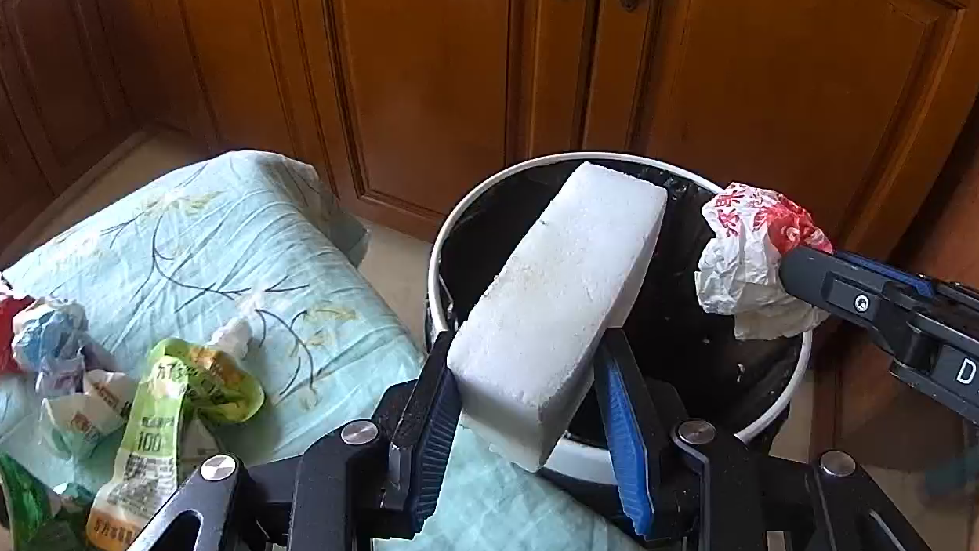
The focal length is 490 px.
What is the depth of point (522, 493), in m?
0.176
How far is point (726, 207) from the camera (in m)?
0.189
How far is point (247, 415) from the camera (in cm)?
18.4
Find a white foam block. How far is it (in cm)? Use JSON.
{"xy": [520, 357], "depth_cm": 10.0}
